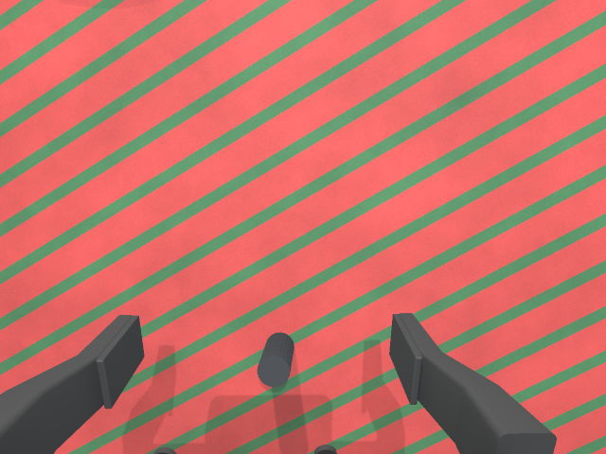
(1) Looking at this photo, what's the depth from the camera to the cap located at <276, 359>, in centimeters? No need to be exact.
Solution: ~17 centimetres
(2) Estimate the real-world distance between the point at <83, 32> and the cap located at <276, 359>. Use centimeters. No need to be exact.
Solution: ~19 centimetres
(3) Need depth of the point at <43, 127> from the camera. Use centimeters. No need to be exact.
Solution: ~19 centimetres
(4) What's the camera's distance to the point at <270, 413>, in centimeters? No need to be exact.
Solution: ~20 centimetres
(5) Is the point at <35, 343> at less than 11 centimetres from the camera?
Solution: No
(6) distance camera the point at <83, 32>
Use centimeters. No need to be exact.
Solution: ~18 centimetres
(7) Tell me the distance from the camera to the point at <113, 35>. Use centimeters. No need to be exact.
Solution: ~18 centimetres
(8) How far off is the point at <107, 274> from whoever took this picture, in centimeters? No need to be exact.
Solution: ~19 centimetres
